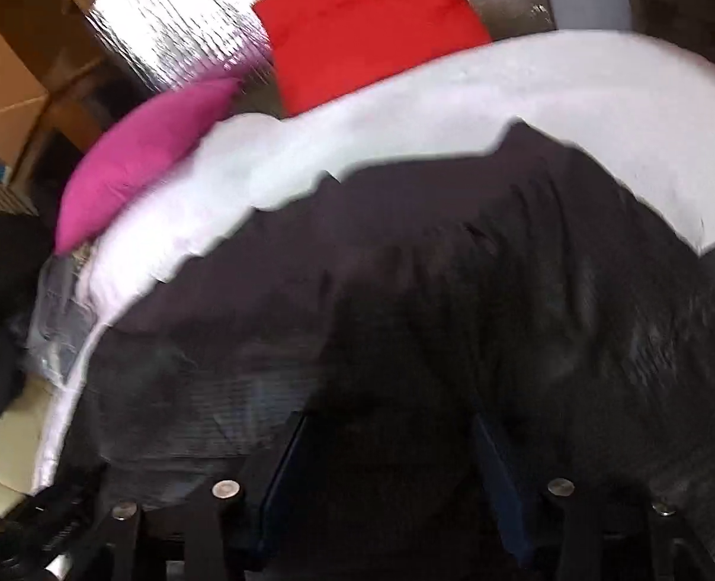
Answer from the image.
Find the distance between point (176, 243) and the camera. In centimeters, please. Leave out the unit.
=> 49.3
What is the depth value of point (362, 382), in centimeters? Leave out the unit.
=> 12.3
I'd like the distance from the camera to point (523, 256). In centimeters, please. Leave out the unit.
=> 12.9
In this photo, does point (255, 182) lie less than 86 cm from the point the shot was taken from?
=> Yes.
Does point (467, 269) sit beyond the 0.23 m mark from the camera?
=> No.
